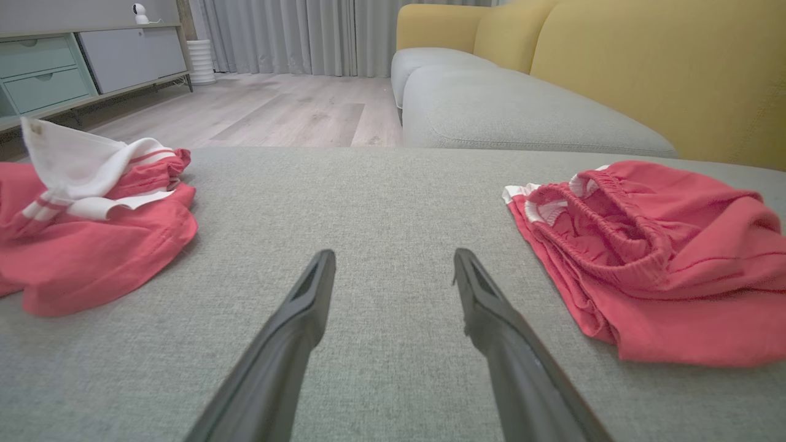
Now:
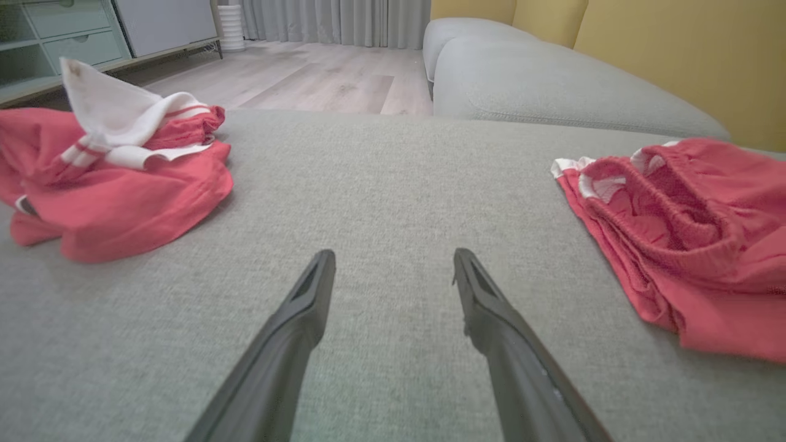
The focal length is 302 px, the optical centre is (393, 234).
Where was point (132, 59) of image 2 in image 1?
[99, 95]
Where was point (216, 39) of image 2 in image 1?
[186, 73]
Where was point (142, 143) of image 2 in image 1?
[105, 193]
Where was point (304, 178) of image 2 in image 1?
[269, 217]
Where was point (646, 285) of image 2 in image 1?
[586, 301]
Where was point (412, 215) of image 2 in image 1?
[373, 248]
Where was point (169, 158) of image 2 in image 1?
[132, 207]
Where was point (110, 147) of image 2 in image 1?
[72, 200]
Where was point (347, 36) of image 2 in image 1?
[318, 67]
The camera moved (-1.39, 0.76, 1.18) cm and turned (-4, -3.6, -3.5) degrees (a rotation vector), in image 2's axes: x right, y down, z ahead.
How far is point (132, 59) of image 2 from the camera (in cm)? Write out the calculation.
In image 1: (99, 95)
Lens distortion: too large to triangulate
Depth: about 164.1 cm
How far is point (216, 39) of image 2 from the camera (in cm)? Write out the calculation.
In image 1: (186, 73)
Lens distortion: small
Corrected for the turn = (186, 73) rotated by (4, 3.6, 3.5) degrees = (216, 40)
Parallax in y = 40 - 39 = 1 px, too small to triangulate
Depth: about 232.8 cm
